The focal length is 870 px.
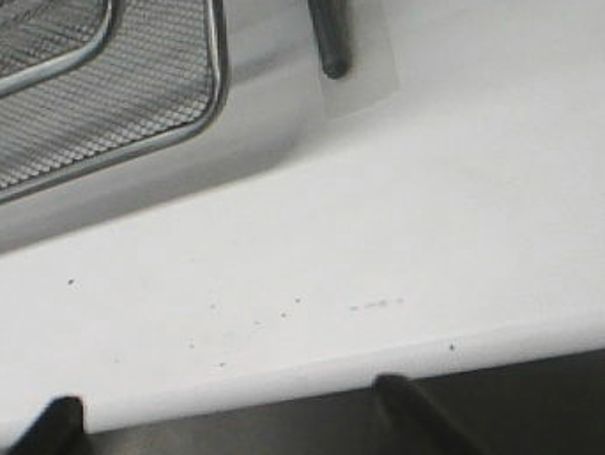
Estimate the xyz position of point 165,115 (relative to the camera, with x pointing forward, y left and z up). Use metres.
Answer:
(0.373, 0.059, 0.048)

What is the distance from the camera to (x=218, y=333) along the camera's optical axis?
1.114 ft

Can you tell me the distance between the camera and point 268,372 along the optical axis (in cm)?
32.7

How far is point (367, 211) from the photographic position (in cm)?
32.2

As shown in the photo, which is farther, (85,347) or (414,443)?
(85,347)

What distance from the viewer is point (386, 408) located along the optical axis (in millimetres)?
103

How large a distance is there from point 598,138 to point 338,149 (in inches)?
3.58

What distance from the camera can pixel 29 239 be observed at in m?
0.401

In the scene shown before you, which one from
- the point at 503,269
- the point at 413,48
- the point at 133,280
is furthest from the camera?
the point at 133,280

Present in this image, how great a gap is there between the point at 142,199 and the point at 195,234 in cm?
3.5

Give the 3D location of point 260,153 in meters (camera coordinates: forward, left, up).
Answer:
(0.349, 0.017, 0.030)

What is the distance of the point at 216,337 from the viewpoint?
340mm

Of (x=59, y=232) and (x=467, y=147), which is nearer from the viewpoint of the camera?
(x=467, y=147)

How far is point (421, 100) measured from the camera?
0.322 meters

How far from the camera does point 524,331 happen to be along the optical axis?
288 mm

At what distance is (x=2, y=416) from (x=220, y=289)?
12.6 centimetres

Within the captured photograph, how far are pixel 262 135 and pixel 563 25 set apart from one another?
0.117 meters

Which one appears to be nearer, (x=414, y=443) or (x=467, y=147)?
(x=414, y=443)

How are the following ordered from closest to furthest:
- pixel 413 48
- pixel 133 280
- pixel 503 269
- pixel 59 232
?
pixel 503 269 → pixel 413 48 → pixel 133 280 → pixel 59 232

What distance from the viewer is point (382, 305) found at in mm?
311

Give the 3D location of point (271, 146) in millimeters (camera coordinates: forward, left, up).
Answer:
(348, 12, 33)

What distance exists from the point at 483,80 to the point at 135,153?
12.8 cm

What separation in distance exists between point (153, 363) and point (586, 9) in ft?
0.678
